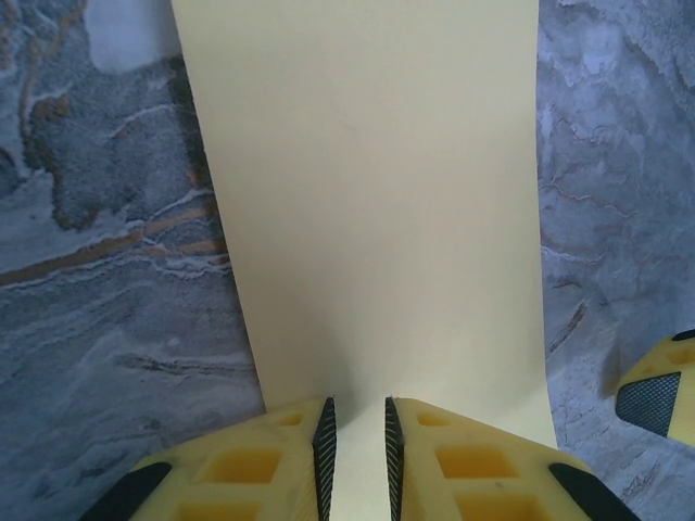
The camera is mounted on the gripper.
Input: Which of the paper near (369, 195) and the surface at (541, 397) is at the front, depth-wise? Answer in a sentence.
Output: The paper near (369, 195) is nearer the lens.
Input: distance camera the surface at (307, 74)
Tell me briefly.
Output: Estimated at 7.9 cm.
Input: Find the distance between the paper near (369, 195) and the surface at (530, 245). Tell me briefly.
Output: approx 6.3 cm
